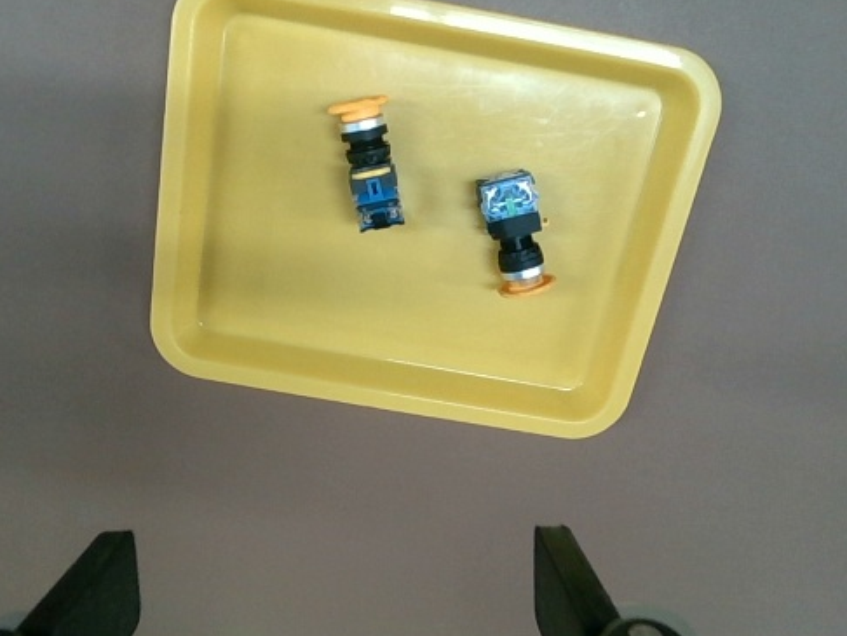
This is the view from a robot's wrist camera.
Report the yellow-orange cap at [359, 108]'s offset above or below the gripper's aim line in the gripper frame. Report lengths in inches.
5.5 inches up.
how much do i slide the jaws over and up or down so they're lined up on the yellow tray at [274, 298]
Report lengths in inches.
2.4 inches left, 0.8 inches up.
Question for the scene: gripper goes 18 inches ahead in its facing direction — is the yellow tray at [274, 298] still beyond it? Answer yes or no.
No.
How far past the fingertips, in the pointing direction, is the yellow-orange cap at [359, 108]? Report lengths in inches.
9.9 inches.
